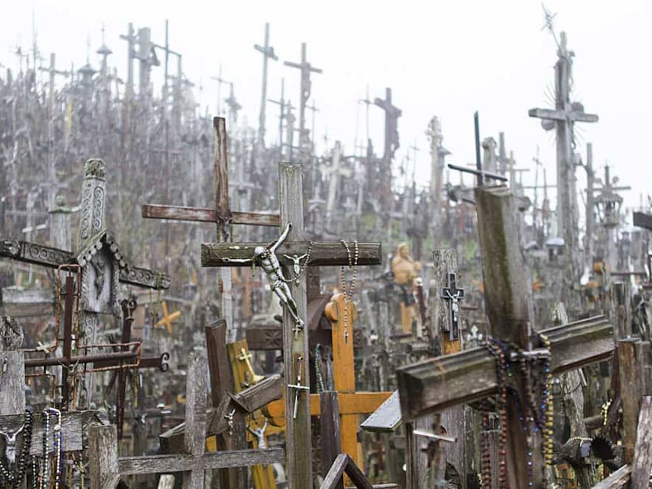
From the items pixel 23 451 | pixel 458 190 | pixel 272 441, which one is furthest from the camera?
pixel 458 190

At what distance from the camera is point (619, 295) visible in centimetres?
1162

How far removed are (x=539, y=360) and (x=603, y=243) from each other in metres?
23.2

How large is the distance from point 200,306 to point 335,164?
1814 centimetres

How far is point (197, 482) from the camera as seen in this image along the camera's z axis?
6.31 m

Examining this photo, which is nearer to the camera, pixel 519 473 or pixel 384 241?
pixel 519 473

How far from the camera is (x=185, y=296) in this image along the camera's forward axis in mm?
27401

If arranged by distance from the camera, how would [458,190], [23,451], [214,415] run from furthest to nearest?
[458,190] → [214,415] → [23,451]

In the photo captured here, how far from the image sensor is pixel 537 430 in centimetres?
414

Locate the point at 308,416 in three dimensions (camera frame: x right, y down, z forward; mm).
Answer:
(-130, 1297, 6773)

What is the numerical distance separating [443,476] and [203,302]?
55.5 ft

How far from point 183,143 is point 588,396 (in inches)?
1367

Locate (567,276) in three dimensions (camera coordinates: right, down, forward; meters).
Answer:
(5.46, 0.72, 20.39)

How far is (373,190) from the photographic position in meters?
45.2

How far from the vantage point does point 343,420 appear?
9.09 m

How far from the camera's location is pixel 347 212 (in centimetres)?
4229

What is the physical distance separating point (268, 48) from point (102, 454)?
3571 cm

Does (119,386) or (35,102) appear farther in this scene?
(35,102)

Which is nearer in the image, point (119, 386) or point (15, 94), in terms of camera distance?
point (119, 386)

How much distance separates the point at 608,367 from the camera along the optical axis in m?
11.9

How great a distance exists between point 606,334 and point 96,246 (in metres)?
6.16

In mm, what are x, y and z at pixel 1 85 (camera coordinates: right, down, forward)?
(-15499, -7600, 42925)

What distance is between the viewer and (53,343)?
28.2ft
